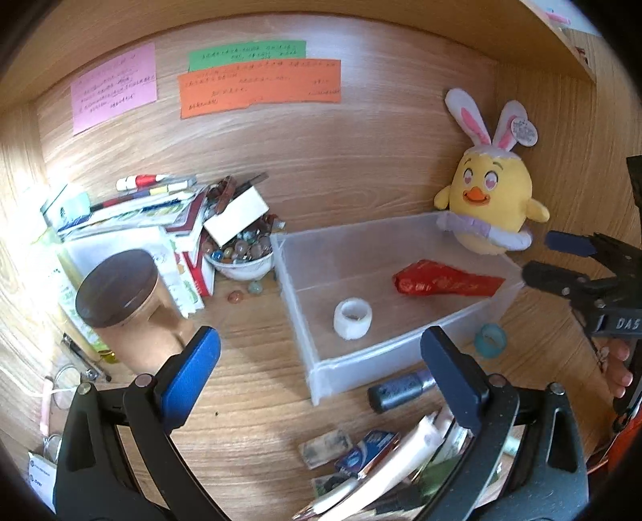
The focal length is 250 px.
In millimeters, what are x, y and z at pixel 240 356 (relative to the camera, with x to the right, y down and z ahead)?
(-82, 99, 229)

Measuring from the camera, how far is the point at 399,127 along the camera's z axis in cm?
32.3

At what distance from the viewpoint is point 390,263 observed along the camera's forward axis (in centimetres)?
33.3

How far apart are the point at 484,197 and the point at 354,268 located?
0.731ft

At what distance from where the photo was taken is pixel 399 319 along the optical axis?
10.41 inches

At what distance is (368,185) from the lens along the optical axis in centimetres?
37.0

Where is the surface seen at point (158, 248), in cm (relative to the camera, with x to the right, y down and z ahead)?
(-14.9, -1.0, 19.1)

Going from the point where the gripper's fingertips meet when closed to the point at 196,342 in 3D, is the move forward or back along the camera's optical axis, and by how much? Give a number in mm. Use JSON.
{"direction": "back", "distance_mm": 43}

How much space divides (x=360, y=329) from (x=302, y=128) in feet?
0.840

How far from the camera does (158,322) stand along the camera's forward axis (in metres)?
0.153

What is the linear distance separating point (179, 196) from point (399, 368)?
0.267 metres

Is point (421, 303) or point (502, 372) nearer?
point (502, 372)

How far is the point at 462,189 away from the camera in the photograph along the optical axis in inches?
13.13

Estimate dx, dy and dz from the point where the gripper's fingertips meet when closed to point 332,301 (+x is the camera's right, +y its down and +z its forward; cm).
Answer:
(1.4, 1.4, 15.8)

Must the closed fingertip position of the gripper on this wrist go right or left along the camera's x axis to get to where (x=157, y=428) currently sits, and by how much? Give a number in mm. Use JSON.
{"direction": "left", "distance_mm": 43}

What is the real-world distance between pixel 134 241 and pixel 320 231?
193 millimetres

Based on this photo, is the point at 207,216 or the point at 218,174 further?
the point at 218,174

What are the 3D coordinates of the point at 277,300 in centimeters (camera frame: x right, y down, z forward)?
(-5.2, 5.0, 29.1)

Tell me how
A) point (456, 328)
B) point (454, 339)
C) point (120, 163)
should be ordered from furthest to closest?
1. point (120, 163)
2. point (454, 339)
3. point (456, 328)

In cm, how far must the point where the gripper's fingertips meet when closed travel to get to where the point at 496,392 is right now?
9.5

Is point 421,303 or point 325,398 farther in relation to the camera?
point 421,303

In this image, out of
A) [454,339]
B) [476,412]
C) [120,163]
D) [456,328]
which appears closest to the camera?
[476,412]

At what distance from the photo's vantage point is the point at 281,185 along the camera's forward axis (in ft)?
1.088

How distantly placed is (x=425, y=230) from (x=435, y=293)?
0.111 meters

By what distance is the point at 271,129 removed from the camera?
28.2 centimetres

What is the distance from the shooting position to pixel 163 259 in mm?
207

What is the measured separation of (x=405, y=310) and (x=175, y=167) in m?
0.343
